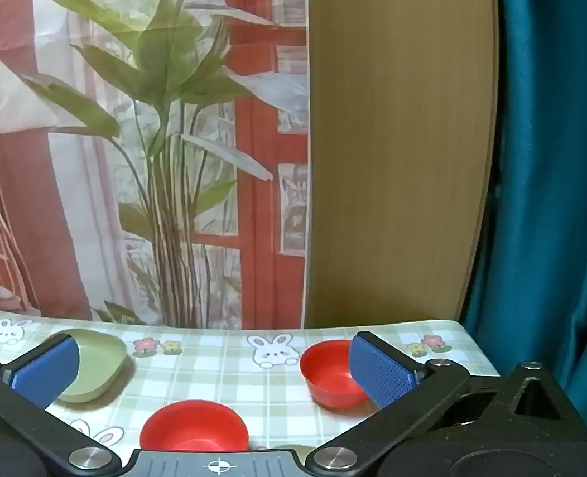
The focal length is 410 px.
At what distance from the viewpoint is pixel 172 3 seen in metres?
0.488

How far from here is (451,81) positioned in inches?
22.87

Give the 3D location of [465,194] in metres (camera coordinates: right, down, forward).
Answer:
(0.288, -0.071, 0.653)

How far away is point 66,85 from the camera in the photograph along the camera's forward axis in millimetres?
508

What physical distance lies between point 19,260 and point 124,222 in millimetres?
232

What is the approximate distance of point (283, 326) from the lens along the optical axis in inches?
28.74

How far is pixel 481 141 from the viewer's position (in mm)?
615

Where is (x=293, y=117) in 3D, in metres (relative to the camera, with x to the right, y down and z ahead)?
(0.004, -0.172, 0.586)

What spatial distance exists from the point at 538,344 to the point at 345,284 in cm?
35.6

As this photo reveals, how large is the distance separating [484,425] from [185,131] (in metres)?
0.571

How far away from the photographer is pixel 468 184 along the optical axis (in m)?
0.646

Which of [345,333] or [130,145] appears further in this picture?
[345,333]

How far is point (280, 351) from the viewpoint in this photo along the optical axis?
0.636 metres

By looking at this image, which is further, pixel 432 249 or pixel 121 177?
pixel 432 249

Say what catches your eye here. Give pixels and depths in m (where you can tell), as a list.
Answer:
- teal curtain (578, 126)
- wooden panel (395, 100): 0.599 m
- red bowl (192, 426): 0.453 m

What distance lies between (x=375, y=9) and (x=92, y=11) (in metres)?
0.405

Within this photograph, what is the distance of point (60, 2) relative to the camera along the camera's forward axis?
452mm

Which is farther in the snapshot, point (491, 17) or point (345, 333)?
point (345, 333)
